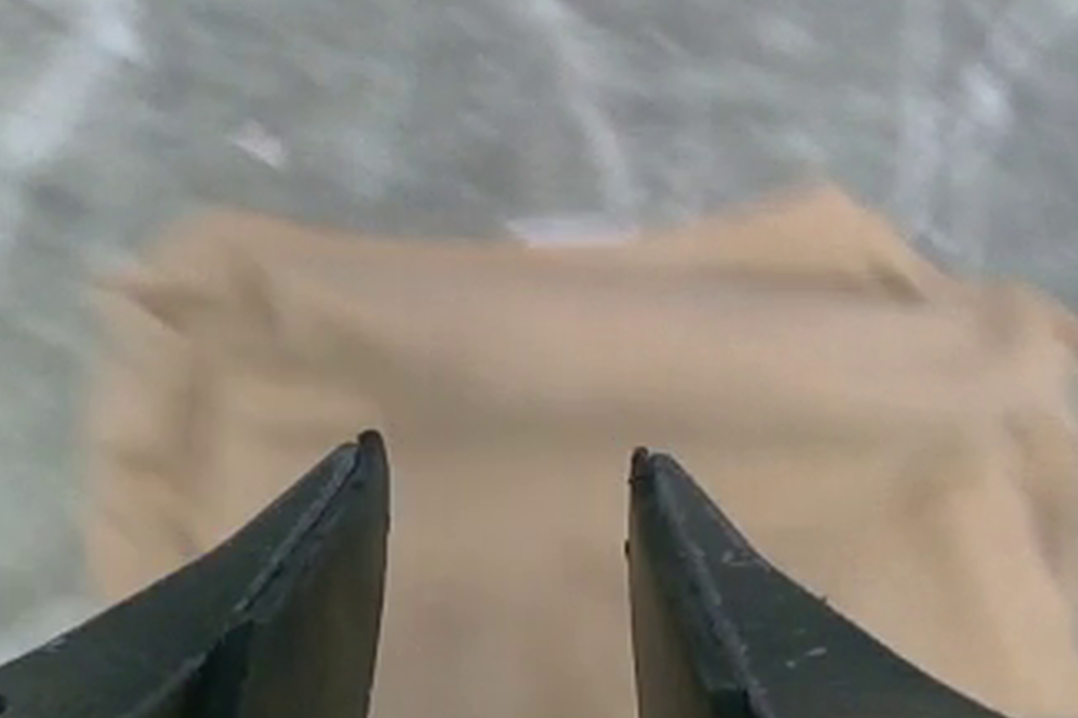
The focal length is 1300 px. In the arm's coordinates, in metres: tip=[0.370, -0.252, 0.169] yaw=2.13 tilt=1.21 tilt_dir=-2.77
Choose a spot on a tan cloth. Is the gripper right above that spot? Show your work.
Tan cloth: at (874, 411)
Spot straight below the gripper: (221, 576)
Offset right in the picture ~ 0.176 m
Offset up in the picture ~ 0.055 m
Picture right, in the arm's axes = (cos(yaw), sin(yaw)) = (cos(2.13), sin(2.13)) = (-0.531, 0.848)
Picture up, in the arm's axes = (-sin(yaw), cos(yaw)) = (-0.848, -0.531)
Move = offset right * picture right + offset up * picture up = 0.176 * (-0.531, 0.848) + 0.055 * (-0.848, -0.531) = (-0.140, 0.120) m
New position = tip + move = (0.370, -0.252) + (-0.140, 0.120) = (0.230, -0.132) m
Length of the move = sqrt((-0.140)**2 + 0.120**2) = 0.184 m
Lined up (within 0.02 m)? 0.184 >= 0.02, so no
